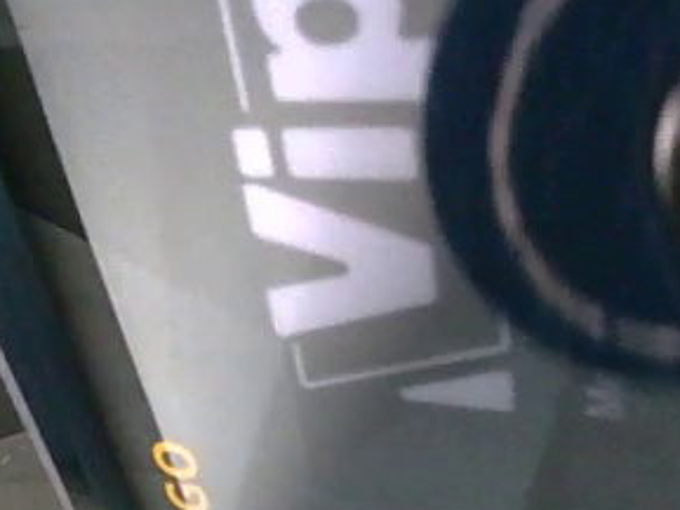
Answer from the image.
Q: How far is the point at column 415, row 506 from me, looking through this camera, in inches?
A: About 2.5 in from the camera.
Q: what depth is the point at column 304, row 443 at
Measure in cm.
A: 6.3 cm from the camera.
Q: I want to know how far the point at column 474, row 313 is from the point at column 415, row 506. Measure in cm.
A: About 1.7 cm, straight-line.
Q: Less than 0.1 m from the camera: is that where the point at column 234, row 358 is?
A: Yes.
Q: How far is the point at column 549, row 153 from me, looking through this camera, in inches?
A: Roughly 1.9 in.
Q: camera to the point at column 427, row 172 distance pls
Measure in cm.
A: I'd estimate 5.1 cm.
